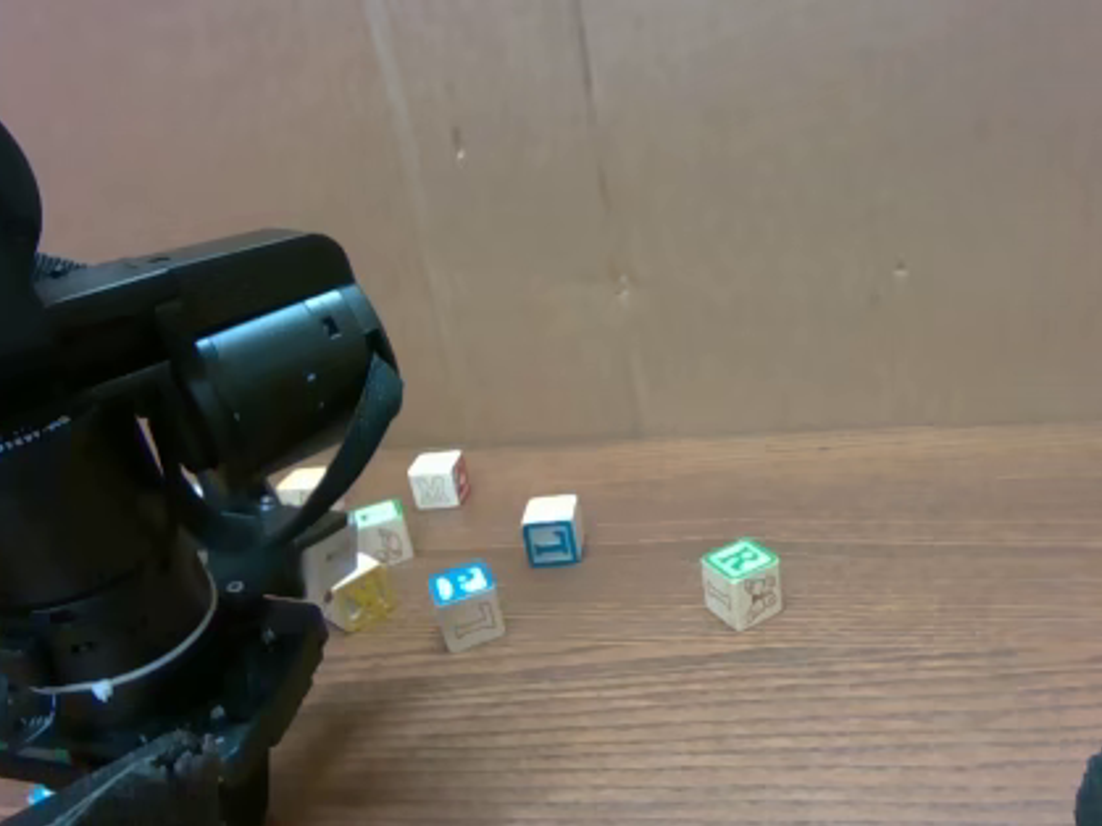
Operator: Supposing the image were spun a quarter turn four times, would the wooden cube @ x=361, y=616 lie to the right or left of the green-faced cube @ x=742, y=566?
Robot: left
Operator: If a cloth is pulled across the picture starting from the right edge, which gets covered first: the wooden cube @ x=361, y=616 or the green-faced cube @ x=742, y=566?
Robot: the green-faced cube
